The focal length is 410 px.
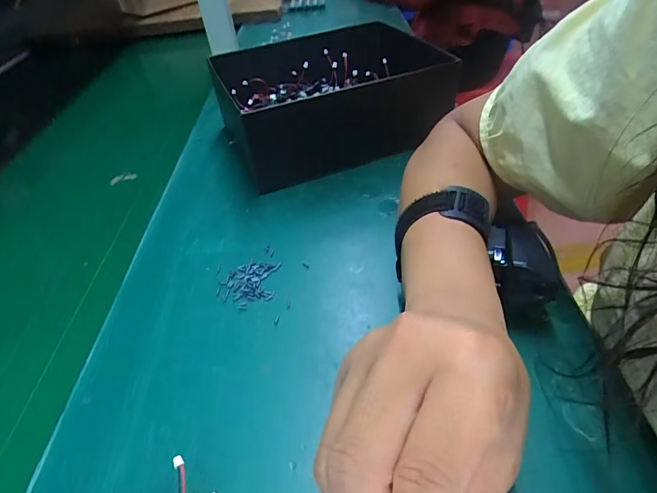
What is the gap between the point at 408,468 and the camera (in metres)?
0.109

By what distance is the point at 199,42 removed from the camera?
956 mm

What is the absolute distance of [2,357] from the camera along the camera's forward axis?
3.199 feet

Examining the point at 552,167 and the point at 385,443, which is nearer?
the point at 385,443

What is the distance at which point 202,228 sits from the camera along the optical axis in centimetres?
38.6

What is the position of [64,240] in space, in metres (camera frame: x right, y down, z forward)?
(-0.697, -0.015, 1.087)

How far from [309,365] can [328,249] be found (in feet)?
0.365

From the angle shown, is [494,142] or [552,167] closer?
[552,167]

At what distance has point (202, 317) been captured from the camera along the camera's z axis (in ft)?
1.015

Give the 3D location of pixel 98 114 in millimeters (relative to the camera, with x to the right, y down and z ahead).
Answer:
(-669, -385, 1200)

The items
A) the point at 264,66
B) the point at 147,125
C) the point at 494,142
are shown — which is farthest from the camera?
the point at 147,125

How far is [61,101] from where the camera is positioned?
1.159 meters

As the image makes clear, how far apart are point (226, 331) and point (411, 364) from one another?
19.9 centimetres

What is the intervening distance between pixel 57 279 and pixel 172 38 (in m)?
0.674

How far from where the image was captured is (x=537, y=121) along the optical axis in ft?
0.829

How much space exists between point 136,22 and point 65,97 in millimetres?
347

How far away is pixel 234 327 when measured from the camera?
0.983 ft

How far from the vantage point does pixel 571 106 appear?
0.231 meters

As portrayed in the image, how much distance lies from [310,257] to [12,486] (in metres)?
1.120

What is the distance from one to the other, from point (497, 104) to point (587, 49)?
0.058 meters

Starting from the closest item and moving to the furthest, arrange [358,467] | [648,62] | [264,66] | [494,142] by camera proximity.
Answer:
1. [358,467]
2. [648,62]
3. [494,142]
4. [264,66]

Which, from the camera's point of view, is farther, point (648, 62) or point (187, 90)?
point (187, 90)

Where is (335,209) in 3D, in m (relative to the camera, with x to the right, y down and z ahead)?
(0.007, -0.036, 0.396)
